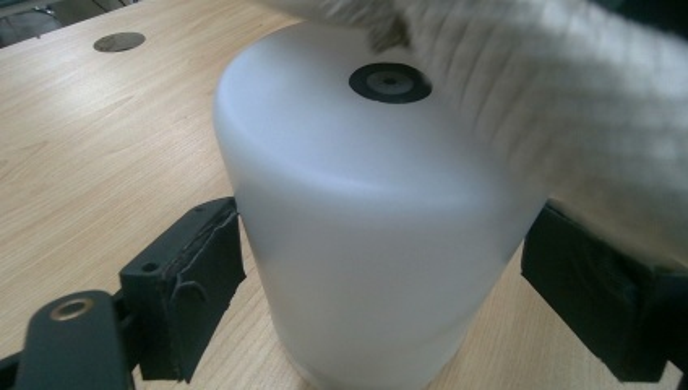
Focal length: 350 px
Checking pixel (38, 275) against the cloth seen at (568, 106), the farther from the camera turns out to be pixel (38, 275).
The distance between the lens and pixel (93, 80) is 12 inches.
The camera's distance to pixel (164, 213) is greater than its distance to pixel (606, 309) by 6 inches.
Between the black disc seen at (390, 82) and pixel (38, 275), the distance is 8 inches.
The depth gap between the black disc seen at (390, 82) and the farther pixel (190, 98) is 9 inches.
The segment joining pixel (93, 80) and the cloth seen at (568, 106) has a length of 15 inches.
The camera depth at the white translucent cup-shaped container seen at (374, 236) is 2 inches.
Of pixel (380, 60) and pixel (124, 34), the one nearer the lens is pixel (380, 60).
